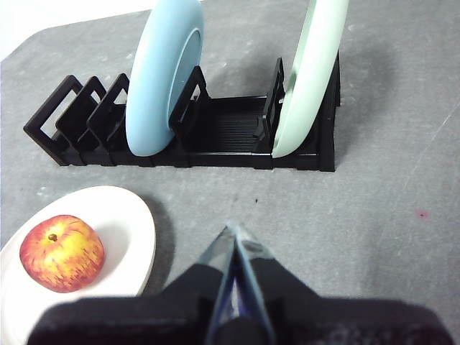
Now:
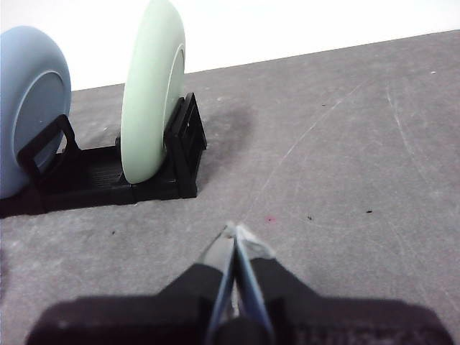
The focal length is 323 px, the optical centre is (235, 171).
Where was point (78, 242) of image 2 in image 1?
[226, 206]
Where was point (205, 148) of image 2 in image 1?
[339, 104]
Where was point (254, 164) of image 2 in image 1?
[400, 135]
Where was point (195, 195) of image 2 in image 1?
[333, 169]
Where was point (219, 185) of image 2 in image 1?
[360, 159]
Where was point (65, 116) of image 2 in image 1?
[199, 66]
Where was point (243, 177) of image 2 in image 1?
[387, 152]
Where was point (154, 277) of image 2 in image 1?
[303, 258]
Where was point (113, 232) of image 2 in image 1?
[257, 200]
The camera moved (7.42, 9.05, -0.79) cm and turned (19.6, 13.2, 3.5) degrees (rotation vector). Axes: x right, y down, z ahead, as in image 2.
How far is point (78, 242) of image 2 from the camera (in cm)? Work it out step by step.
In image 1: (226, 206)
Lens distortion: small
Without the rotation = (226, 206) rotated by (-19.6, -13.2, -3.5) degrees = (150, 334)
Parallax in y = 334 - 242 = 92 px
Pixels from centre = 334 - 171 = 163 px
Depth = (focal length * move down - pixels from centre * move ahead) / parallax = (323 * 9.05 - 163 * (-0.79)) / 92 = (2923.15 - (-128.77)) / 92 = 3051.92 / 92 = 33.2 cm
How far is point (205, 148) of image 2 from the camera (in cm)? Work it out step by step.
In image 1: (339, 104)
Lens distortion: small
Without the rotation = (339, 104) rotated by (-19.6, -13.2, -3.5) degrees = (259, 213)
Parallax in y = 213 - 148 = 65 px
Pixels from centre = 213 - 171 = 42 px
Depth = (focal length * move down - pixels from centre * move ahead) / parallax = (323 * 9.05 - 42 * (-0.79)) / 65 = (2923.15 - (-33.18)) / 65 = 2956.33 / 65 = 45.5 cm
